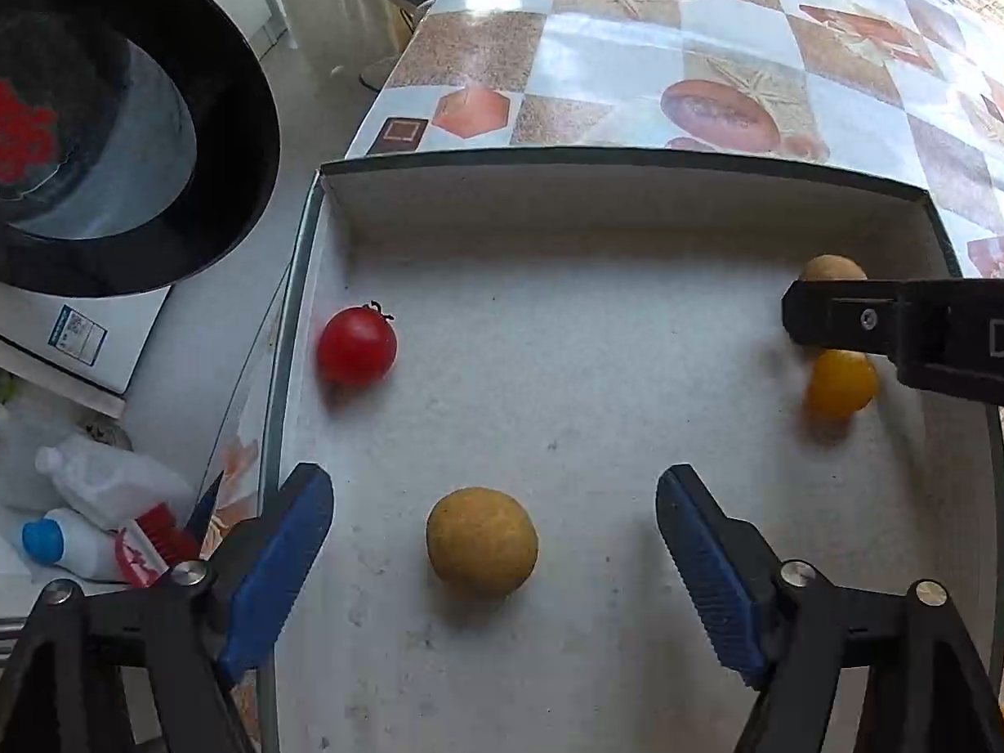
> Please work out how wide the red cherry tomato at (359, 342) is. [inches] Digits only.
0.9
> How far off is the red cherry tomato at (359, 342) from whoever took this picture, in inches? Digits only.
5.3
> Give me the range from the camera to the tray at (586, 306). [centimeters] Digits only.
15.0
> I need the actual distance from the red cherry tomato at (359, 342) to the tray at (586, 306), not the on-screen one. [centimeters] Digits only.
6.7
